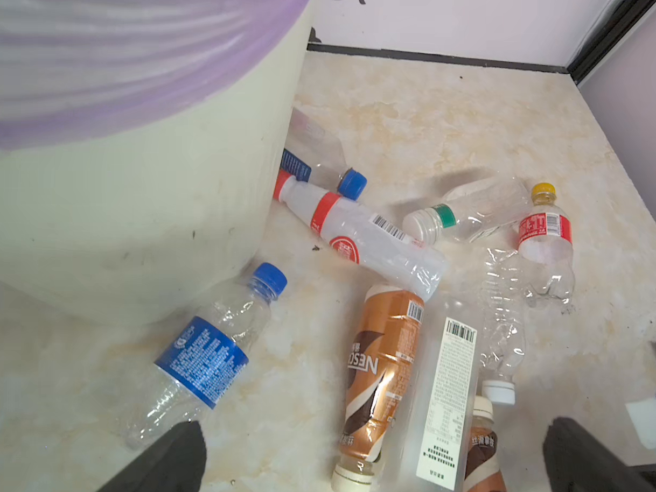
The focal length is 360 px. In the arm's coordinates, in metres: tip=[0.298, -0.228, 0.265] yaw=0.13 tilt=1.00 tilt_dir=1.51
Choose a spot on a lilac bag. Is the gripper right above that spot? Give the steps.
Lilac bag: at (22, 38)
Spot straight below the gripper: (282, 452)
Gap right in the picture: about -0.091 m
Gap up in the picture: about 0.076 m
Picture right, in the arm's axes = (cos(yaw), sin(yaw)) = (cos(0.13), sin(0.13)) = (0.992, 0.130)
Picture up, in the arm's axes = (-sin(yaw), cos(yaw)) = (-0.130, 0.992)
Move = gap right * picture right + gap up * picture up = -0.091 * (0.992, 0.130) + 0.076 * (-0.130, 0.992) = (-0.100, 0.064) m
Goal = tip + move = (0.298, -0.228) + (-0.100, 0.064) = (0.198, -0.164) m
Length of the move = sqrt((-0.100)^2 + 0.064^2) = 0.119 m
Lined up (within 0.02 m)? 0.119 >= 0.02, so no
